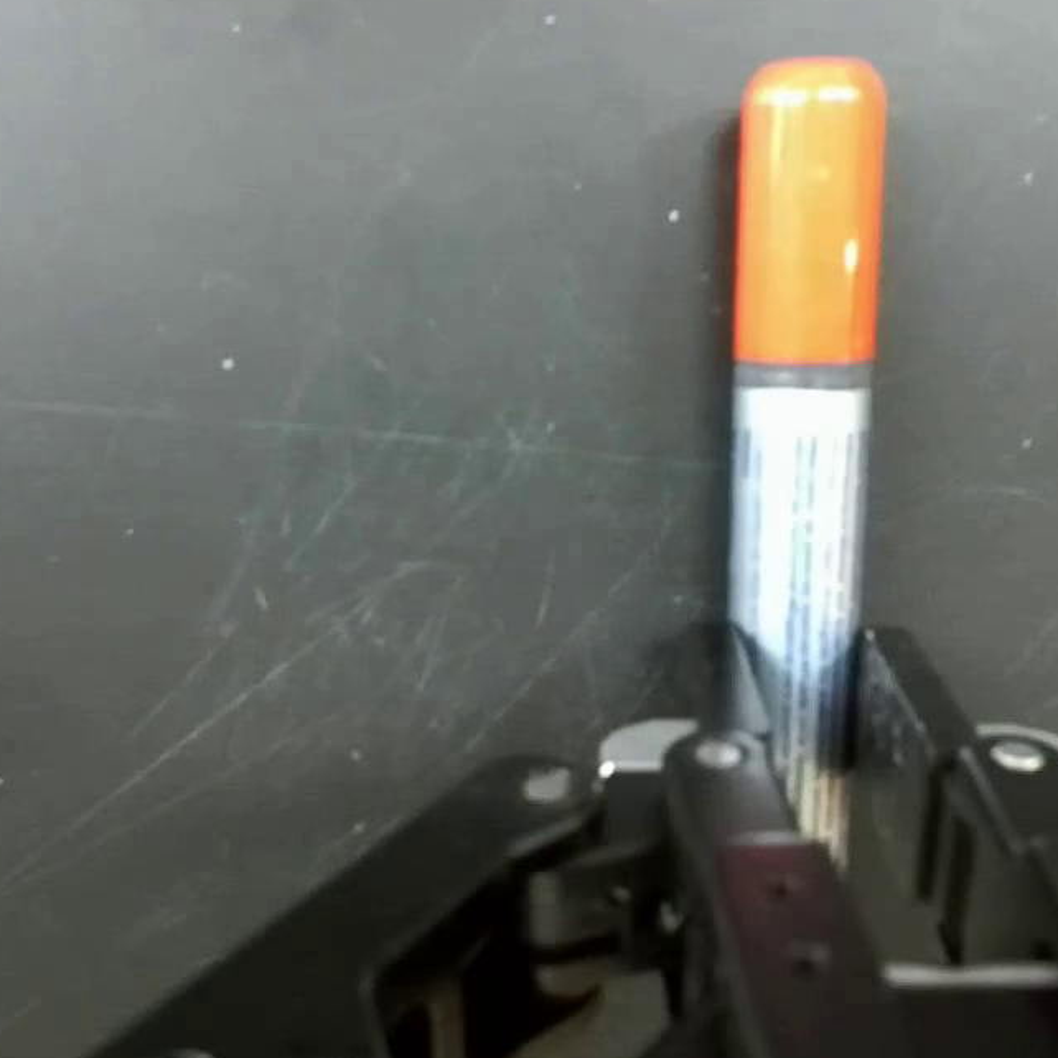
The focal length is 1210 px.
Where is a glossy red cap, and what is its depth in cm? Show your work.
Position in the image: (811, 223)
Opposite edges: (804, 363), (816, 58)
Apparent span = √((816 - 804)² + (363 - 58)²) = 305 px
True span ≈ 3.7 cm
Depth = focal length · true span / apparent span = 1210 · 3.7 / 305 = 14.7 cm
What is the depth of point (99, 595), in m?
0.18
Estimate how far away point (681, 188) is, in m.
0.17
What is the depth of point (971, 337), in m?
0.17
